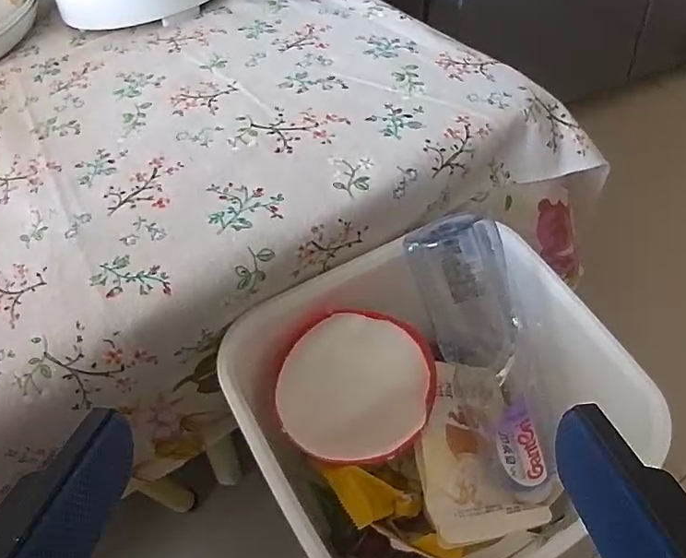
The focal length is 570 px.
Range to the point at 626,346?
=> around 0.621 m
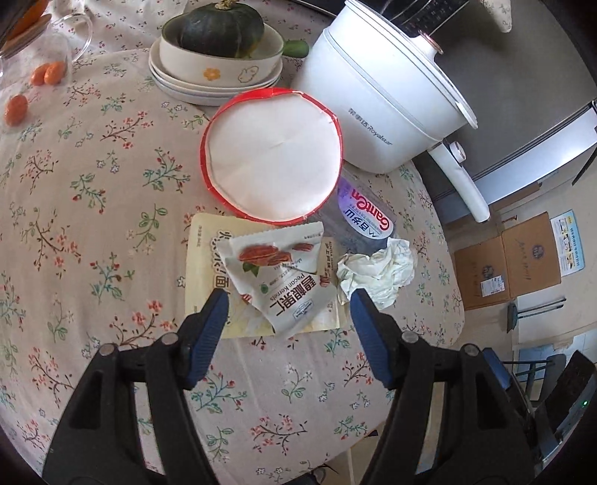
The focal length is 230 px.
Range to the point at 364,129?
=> around 0.228 m
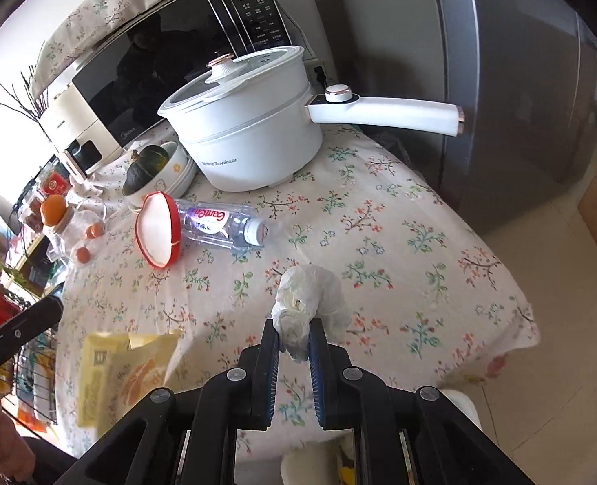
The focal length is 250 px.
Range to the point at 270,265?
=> around 0.296 m
